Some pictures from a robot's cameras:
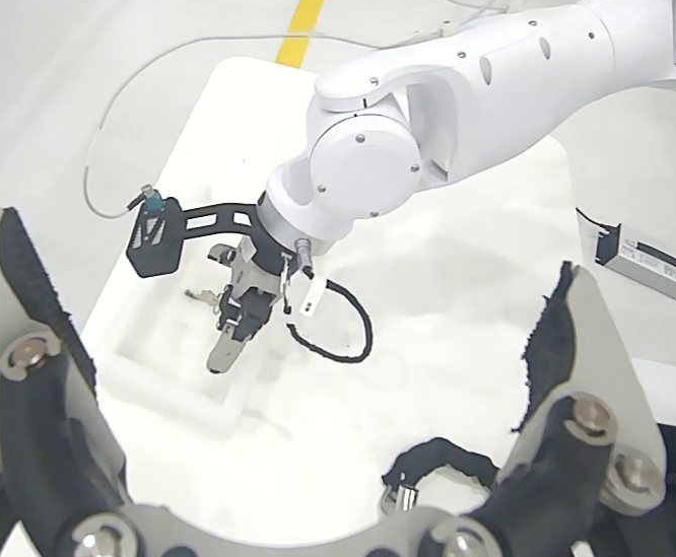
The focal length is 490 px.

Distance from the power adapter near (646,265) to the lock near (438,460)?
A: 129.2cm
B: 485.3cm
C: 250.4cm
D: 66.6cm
A

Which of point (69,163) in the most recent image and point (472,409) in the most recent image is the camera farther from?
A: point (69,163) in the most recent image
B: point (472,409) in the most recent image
A

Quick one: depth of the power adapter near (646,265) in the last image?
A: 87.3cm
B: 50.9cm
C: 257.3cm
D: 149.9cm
D

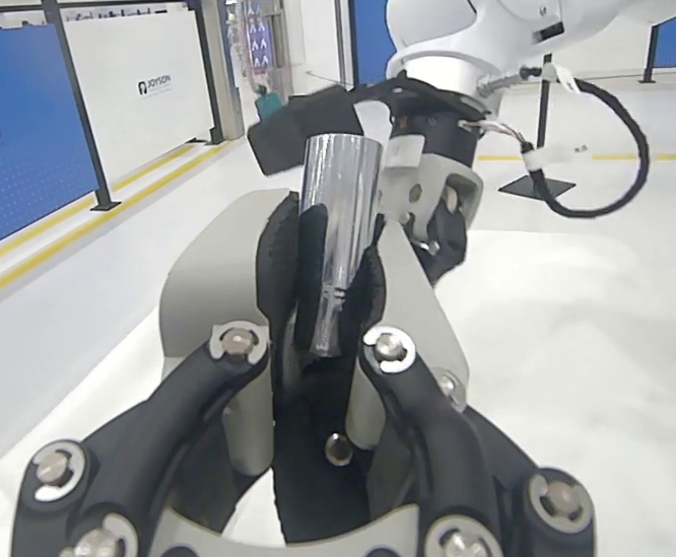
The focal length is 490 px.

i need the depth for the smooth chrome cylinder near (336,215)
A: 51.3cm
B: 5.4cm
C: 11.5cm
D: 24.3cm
C

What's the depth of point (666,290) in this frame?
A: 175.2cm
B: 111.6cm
A

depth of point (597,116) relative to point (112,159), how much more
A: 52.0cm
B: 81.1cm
B

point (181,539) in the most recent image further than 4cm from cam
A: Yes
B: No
A

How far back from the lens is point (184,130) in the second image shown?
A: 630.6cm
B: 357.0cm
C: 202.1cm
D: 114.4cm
B

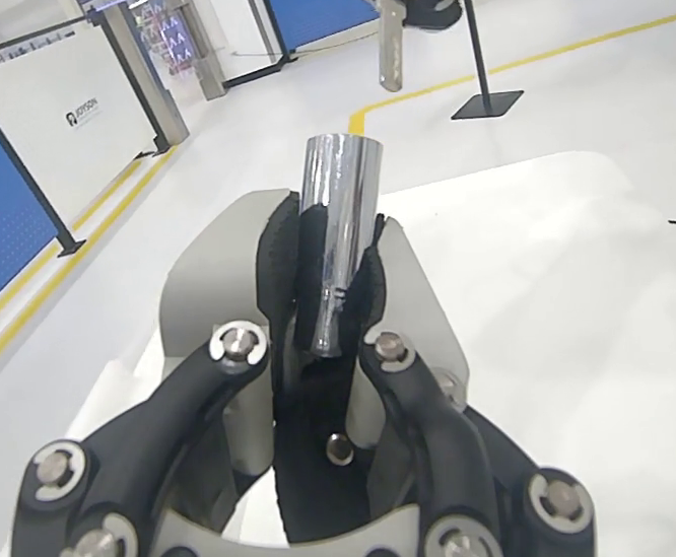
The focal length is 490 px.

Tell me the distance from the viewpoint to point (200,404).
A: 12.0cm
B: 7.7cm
B

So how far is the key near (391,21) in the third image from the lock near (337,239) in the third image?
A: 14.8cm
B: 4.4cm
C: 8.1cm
C

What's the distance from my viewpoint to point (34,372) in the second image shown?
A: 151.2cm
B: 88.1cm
A

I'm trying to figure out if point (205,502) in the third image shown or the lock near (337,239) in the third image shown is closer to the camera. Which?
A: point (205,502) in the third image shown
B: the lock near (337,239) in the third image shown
A

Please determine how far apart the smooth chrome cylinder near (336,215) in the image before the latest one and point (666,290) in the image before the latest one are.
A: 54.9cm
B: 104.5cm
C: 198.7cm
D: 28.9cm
C

